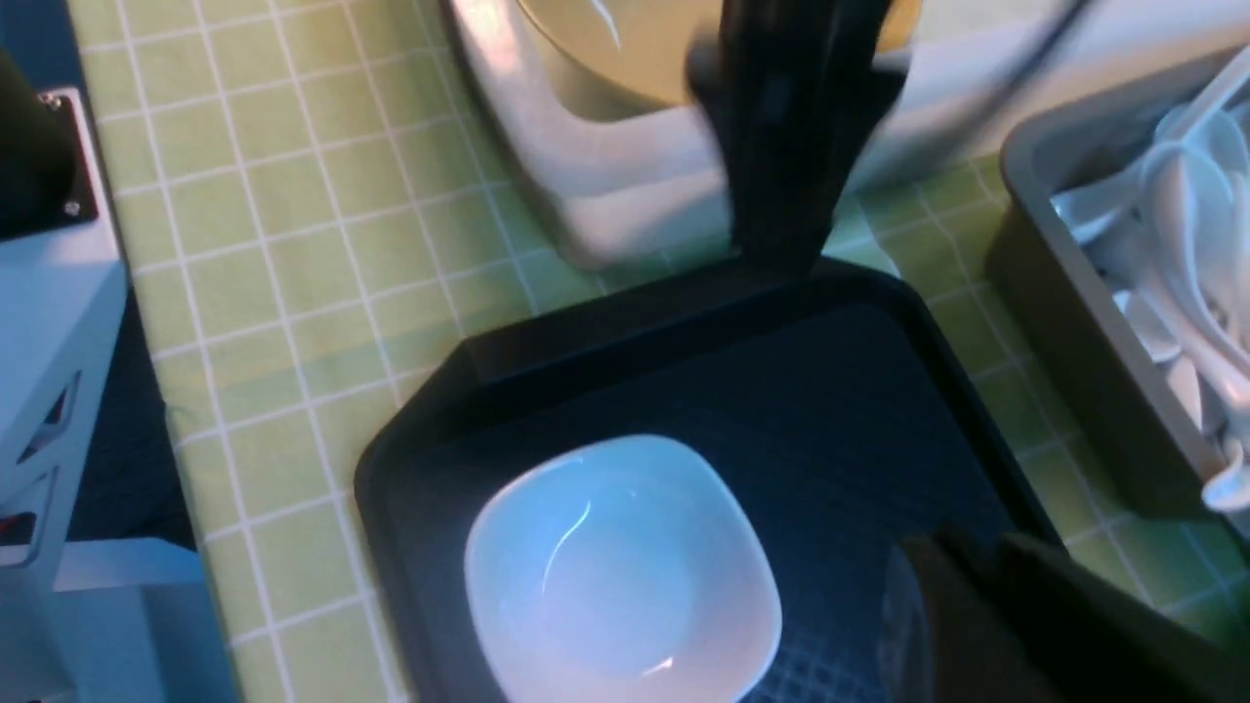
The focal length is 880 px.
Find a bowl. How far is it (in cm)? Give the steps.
Position in the image: (622, 587)
Edges: (465, 569), (770, 569)
Apparent size = 770 - 465 = 305 px
Actual size ≈ 13.5 cm
Depth = focal length · actual size / apparent size = 880 · 13.5 / 305 = 39.0 cm
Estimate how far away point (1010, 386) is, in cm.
47.7
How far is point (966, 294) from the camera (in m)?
0.49
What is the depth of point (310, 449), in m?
0.42
